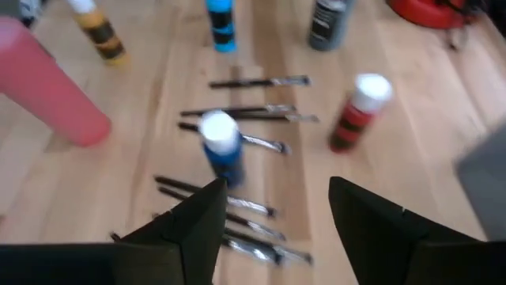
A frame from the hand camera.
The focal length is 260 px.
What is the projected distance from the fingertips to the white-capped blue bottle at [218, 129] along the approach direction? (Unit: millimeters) 88 millimeters in the pointing direction.
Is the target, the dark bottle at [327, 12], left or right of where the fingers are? Pretty sure it's right.
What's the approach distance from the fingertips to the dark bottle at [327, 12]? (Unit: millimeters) Around 258 millimeters to go.
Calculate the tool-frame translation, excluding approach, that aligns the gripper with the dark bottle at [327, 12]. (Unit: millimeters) Move the gripper 75 millimeters to the right and 96 millimeters up.
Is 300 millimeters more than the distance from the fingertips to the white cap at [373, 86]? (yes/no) yes
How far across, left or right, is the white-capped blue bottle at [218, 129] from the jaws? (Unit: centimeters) It comes to 4.1 centimeters to the left.
